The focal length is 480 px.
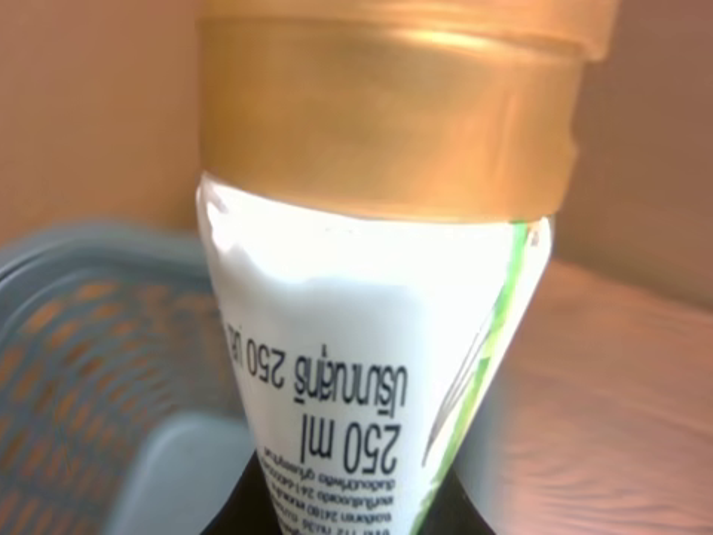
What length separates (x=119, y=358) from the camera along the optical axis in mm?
358

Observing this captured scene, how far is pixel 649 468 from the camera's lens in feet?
1.617

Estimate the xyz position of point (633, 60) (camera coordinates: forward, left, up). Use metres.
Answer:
(0.436, -0.246, 0.185)

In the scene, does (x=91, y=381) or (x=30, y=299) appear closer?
(x=30, y=299)

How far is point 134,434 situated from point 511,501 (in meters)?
0.359

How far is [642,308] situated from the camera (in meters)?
0.601

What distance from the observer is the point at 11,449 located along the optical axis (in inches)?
11.53

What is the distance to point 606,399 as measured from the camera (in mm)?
533

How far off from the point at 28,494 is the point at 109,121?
418 mm

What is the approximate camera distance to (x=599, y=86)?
466 millimetres

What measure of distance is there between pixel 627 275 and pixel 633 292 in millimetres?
22

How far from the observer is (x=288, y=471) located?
64 mm

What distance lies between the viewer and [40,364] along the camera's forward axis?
11.86 inches

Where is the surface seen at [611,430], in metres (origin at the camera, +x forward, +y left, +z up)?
(0.514, -0.268, -0.171)

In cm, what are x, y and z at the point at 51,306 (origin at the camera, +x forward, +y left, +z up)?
(29.2, 19.0, -2.5)

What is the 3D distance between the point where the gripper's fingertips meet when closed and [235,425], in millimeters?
407

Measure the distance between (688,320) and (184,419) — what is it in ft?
1.935

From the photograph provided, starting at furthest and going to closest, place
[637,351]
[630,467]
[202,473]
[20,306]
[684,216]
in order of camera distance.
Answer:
[637,351]
[684,216]
[630,467]
[202,473]
[20,306]

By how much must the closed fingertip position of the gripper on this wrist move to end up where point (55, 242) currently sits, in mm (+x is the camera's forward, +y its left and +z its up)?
(187, 177, 49)

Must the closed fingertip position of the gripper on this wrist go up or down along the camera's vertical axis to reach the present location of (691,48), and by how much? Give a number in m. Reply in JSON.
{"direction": "up", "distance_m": 0.217}

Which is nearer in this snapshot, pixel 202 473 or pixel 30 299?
pixel 30 299

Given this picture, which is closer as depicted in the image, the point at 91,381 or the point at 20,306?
the point at 20,306

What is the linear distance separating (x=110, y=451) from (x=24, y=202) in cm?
33.3

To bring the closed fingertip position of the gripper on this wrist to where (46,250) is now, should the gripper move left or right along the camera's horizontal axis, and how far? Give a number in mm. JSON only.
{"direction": "left", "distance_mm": 180}

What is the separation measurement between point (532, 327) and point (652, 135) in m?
0.238

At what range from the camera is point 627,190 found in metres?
0.534

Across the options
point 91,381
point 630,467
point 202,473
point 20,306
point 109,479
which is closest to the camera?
point 20,306
